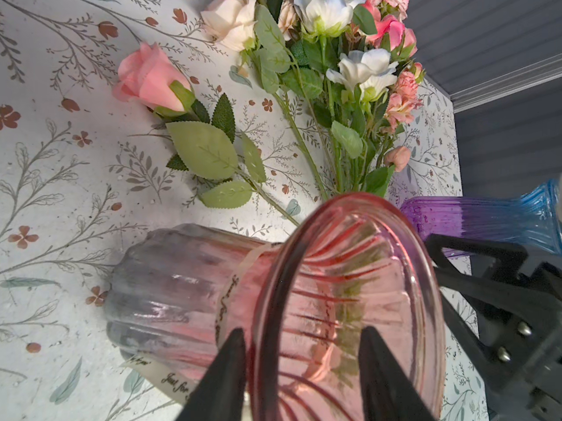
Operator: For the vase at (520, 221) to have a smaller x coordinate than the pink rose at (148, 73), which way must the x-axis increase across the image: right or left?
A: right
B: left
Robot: B: left
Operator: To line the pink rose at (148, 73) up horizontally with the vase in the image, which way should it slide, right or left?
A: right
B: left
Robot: A: right
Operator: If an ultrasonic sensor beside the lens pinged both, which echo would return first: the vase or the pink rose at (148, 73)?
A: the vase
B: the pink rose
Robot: B: the pink rose
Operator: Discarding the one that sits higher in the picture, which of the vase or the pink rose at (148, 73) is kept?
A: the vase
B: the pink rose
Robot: A: the vase
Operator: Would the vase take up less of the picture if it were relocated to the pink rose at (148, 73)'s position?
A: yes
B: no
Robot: B: no
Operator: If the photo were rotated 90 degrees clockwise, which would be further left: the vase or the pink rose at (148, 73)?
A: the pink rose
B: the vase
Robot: B: the vase
